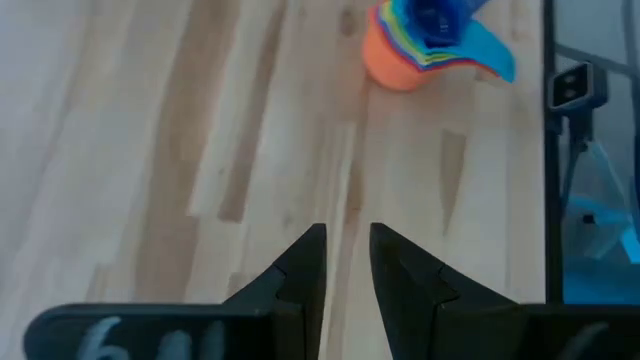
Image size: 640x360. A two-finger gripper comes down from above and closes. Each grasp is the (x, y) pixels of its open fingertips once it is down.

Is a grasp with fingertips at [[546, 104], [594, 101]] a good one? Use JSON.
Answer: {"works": true}

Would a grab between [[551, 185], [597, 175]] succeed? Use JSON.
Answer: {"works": false, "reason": "slips"}

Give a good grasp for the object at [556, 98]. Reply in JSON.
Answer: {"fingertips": [[543, 93], [604, 131]]}

